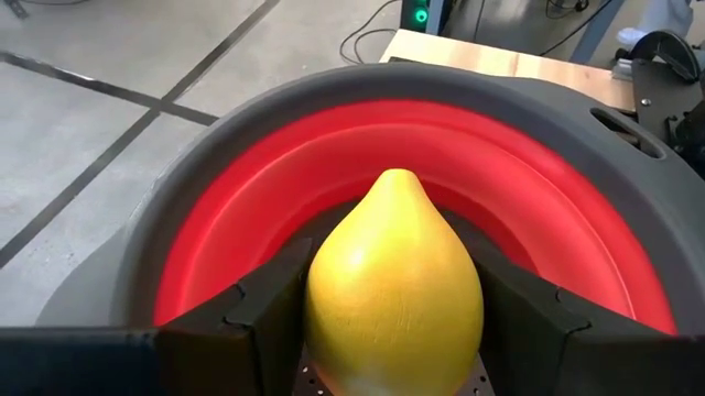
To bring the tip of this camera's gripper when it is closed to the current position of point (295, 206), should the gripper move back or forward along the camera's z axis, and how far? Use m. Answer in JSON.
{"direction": "forward", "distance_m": 0.057}

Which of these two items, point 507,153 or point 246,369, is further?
point 507,153

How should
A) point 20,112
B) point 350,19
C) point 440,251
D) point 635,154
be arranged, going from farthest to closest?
point 350,19, point 20,112, point 635,154, point 440,251

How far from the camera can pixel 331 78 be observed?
0.498 ft

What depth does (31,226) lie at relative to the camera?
1346 millimetres

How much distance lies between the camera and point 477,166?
0.168m

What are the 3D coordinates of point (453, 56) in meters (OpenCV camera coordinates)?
(0.149, -0.220, 0.538)

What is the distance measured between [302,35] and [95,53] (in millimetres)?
1188

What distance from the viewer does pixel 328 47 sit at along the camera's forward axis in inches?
78.63

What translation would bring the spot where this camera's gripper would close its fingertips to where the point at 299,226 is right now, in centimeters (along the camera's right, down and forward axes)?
(-3.7, -0.7, 6.4)

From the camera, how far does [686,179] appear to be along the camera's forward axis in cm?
13.3

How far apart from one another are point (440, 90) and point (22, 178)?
1967 millimetres

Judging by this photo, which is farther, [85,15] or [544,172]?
[85,15]

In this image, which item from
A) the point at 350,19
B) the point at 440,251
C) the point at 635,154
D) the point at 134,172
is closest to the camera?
the point at 440,251

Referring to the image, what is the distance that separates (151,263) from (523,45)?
88.31 inches

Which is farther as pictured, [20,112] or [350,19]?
[350,19]

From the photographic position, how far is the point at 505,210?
168 millimetres

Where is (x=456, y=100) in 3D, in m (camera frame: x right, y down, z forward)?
(0.046, -0.046, 0.162)

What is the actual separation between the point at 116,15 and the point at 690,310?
2958 mm

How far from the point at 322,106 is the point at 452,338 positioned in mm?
110

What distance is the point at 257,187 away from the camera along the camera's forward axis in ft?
0.503

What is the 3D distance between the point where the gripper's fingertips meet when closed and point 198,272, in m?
0.076

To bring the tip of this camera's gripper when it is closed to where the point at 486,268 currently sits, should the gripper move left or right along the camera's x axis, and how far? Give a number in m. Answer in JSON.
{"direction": "right", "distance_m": 0.022}

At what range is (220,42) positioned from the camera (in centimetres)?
205.8

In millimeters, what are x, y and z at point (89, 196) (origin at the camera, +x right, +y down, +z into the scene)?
(-1072, -20, 1428)

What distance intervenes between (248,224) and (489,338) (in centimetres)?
10.7

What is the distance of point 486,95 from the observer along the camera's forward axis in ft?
0.521
